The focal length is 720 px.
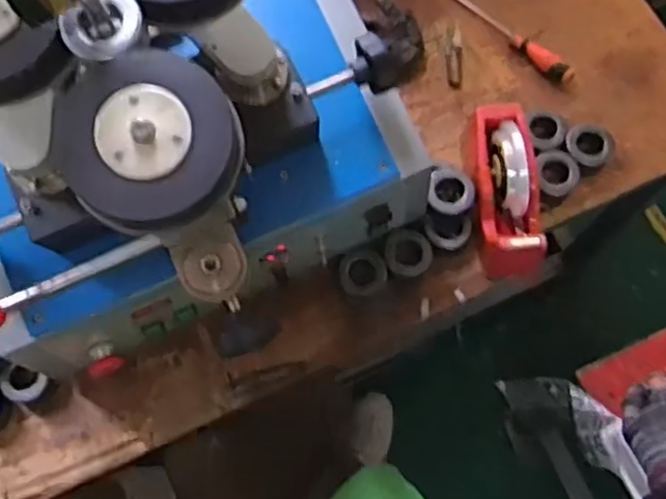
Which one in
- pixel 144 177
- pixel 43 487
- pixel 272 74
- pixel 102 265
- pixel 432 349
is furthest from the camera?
pixel 432 349

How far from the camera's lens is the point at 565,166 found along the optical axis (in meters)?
0.931

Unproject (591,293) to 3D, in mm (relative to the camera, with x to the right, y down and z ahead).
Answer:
(533, 88, 1491)

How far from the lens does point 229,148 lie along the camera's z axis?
0.537 metres

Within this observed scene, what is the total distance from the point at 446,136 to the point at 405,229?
0.512 feet

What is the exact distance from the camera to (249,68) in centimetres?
66.0

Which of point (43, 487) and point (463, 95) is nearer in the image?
point (43, 487)

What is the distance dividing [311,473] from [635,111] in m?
0.858

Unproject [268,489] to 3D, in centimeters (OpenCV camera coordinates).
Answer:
(-12.3, 45.5, 138.8)

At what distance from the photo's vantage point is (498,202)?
87.3cm

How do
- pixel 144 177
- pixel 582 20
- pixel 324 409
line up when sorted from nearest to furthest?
1. pixel 144 177
2. pixel 582 20
3. pixel 324 409

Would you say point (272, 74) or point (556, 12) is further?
point (556, 12)

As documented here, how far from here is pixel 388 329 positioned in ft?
2.973

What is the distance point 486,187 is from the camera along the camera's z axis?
0.880 meters

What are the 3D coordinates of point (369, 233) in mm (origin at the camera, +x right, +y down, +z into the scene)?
(44, -20, 855)

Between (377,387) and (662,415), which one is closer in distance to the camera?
(662,415)

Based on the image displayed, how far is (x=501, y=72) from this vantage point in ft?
3.270

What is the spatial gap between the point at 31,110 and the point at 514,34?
64.1 centimetres

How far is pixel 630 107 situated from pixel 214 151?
659mm

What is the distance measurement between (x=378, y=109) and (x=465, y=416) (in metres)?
0.887

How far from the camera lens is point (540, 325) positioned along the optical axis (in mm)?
1511

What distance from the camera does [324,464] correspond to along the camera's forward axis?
1.368 m

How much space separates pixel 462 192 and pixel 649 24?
40.2cm
